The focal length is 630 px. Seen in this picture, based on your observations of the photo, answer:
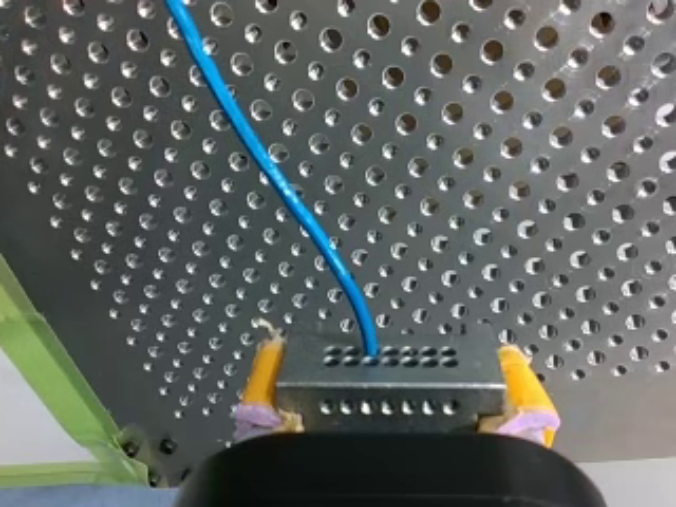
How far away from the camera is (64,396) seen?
16.42 inches

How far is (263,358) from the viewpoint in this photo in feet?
0.42

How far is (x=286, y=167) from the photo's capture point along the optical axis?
291mm

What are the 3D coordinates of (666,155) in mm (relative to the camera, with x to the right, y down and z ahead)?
(132, -40, 249)

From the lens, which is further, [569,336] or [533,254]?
[569,336]

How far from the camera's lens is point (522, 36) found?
0.24 m

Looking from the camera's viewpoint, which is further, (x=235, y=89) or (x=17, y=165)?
(x=17, y=165)

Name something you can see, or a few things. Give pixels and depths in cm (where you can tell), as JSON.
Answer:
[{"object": "connector", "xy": [391, 381], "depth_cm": 11.3}, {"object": "perforated table", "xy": [617, 212], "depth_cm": 26.9}, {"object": "blue cable", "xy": [282, 184]}]

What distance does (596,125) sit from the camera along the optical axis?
0.815ft

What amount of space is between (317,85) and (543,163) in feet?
0.33

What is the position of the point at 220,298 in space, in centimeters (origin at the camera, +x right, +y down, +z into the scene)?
(-6.2, 2.4, 34.2)

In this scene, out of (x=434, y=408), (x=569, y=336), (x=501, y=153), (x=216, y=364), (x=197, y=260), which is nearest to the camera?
(x=434, y=408)

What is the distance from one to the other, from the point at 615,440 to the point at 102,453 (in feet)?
1.09

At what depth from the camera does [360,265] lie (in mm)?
310

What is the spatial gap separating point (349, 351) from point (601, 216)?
187mm

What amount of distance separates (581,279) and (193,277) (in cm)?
19.5

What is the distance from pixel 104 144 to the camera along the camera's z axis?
12.16 inches

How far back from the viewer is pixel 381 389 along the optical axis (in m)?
0.11
